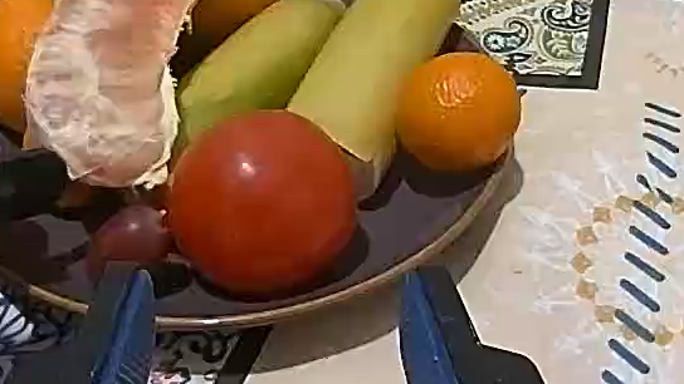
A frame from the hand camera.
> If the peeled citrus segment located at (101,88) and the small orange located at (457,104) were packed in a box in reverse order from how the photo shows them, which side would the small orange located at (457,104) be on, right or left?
Left
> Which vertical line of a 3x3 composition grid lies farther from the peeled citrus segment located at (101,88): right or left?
Right
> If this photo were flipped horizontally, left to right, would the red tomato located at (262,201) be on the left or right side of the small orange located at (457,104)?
Right
